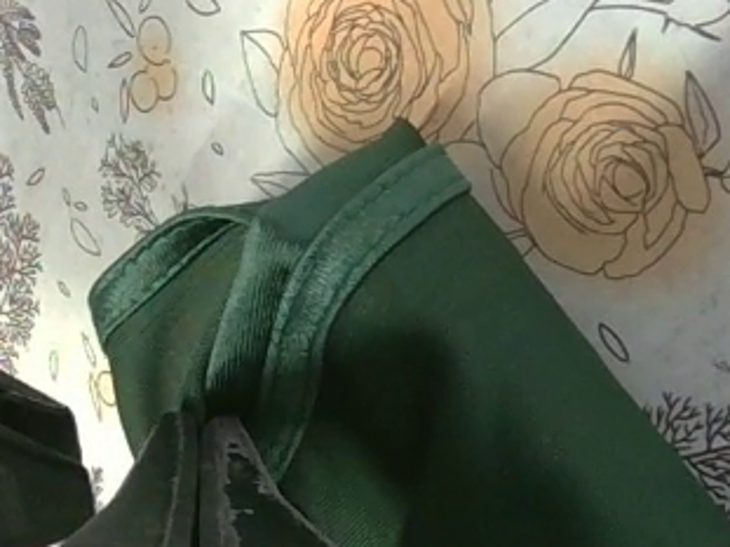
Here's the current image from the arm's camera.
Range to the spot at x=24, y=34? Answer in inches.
8.4 inches
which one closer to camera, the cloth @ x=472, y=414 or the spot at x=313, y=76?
the cloth @ x=472, y=414
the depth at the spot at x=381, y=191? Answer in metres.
0.143 metres
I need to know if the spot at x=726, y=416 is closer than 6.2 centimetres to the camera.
no
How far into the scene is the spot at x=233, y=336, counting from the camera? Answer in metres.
0.142 metres
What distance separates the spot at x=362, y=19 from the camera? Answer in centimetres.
16.0 centimetres
